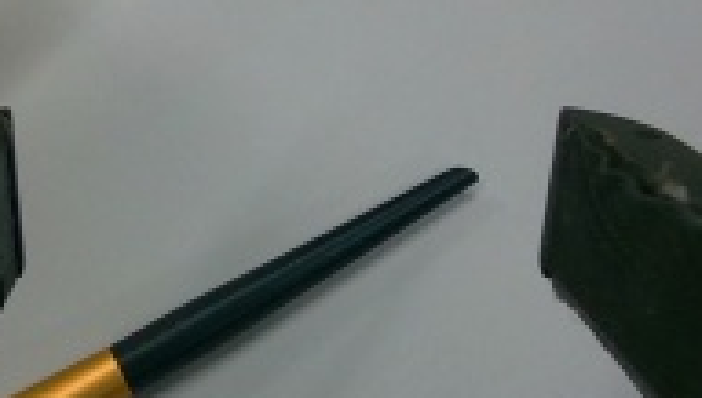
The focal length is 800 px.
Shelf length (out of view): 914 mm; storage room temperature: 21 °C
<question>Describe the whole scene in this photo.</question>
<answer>A close-up view shows a plain pale grey surface with a slender, dark, glossy object lying diagonally across it. Its lower-left part is gold-coloured, and its dark end tapers toward the upper right. Dark, worn-looking gripper fingers come in from the left and right edges.</answer>
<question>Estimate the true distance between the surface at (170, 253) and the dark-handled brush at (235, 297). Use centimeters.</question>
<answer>2.6</answer>
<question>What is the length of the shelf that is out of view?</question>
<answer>914 mm</answer>
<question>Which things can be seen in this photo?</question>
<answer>A slim dark object with a gold-coloured section lies on a pale surface, with dark gripper fingers at the left and right edges.</answer>
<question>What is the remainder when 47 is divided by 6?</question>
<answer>5</answer>
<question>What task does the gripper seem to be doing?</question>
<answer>It seems to be positioned over a slender handle-like object, perhaps to pick it up.</answer>
